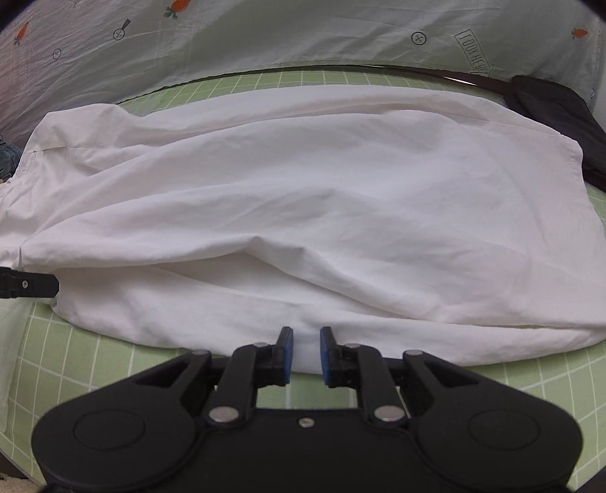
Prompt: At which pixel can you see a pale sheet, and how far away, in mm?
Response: (x=303, y=34), 400mm

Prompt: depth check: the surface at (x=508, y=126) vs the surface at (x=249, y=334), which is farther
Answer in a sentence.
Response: Of the surface at (x=508, y=126) and the surface at (x=249, y=334), the one with the larger depth is the surface at (x=508, y=126).

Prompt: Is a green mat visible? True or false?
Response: True

